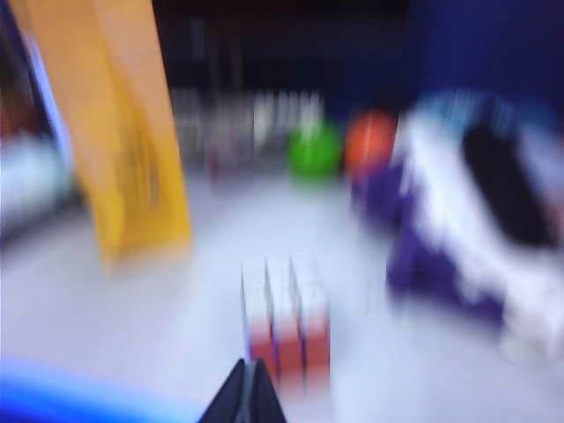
how much distance between gripper fingers and the yellow paper bag at (123, 133)
Measure in m. -> About 0.324 meters from the yellow paper bag at (123, 133).
